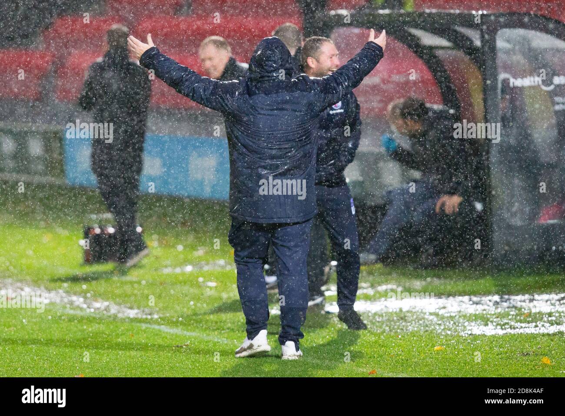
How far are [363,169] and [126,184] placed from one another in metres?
1.89

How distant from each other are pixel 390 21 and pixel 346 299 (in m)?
3.22

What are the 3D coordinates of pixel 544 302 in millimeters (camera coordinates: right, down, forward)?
(1726, 623, 11008)

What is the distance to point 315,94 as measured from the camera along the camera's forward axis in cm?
820

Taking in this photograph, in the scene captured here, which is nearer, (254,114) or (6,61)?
(254,114)

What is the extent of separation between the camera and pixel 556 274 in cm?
1228

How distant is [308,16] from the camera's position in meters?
12.6

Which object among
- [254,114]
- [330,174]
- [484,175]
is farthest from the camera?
[484,175]

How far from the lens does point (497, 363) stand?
8.45 m

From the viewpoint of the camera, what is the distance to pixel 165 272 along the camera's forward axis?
12758 mm

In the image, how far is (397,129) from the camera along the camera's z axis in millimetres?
12687

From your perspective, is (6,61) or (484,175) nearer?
(484,175)

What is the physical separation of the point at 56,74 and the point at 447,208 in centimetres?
412

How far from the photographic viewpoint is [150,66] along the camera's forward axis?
8.39 meters

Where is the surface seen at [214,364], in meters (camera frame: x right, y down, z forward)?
(-0.34, 0.80, 8.49)

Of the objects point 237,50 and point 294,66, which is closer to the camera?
point 294,66

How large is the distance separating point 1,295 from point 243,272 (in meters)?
3.83

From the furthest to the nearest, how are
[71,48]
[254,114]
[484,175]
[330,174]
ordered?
[71,48] > [484,175] > [330,174] > [254,114]

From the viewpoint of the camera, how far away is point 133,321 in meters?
10.6

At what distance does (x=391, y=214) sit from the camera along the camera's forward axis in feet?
41.0

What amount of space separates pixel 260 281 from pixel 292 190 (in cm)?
60

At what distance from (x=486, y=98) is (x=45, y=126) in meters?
4.10
